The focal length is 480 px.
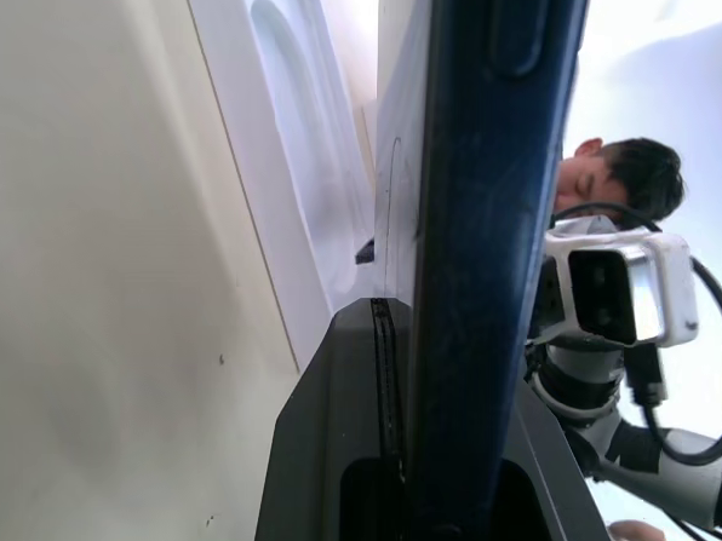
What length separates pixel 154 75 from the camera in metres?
0.168

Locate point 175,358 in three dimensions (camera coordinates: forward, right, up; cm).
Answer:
(15.0, -5.9, -2.8)

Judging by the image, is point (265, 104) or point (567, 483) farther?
point (265, 104)

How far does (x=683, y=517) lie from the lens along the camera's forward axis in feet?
1.095

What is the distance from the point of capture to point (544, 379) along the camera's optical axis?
0.348m

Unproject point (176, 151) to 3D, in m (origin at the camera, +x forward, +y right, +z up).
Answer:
(0.174, -0.068, 0.044)

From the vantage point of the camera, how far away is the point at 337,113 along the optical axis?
1.093 feet

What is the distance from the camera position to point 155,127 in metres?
0.165

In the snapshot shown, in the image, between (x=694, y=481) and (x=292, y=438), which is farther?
(x=694, y=481)

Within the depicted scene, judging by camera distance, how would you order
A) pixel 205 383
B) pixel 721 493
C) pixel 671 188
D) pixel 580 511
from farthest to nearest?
pixel 671 188
pixel 721 493
pixel 205 383
pixel 580 511

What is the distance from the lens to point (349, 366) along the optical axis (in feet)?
0.224

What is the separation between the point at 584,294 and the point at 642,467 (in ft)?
0.684

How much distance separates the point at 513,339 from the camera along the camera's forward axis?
0.052 metres

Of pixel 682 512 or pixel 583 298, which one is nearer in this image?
pixel 583 298

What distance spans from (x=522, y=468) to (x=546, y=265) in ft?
0.620

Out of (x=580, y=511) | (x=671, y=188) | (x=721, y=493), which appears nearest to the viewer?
(x=580, y=511)

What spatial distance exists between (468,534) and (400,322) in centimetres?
3.1

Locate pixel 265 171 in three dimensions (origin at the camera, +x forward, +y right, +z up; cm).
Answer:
(21.6, -4.3, 4.5)

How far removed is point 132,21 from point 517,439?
17.7 centimetres

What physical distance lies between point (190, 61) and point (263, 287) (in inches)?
3.92

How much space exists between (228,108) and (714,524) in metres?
0.396

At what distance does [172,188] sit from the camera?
0.168m

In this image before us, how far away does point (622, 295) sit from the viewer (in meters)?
0.195
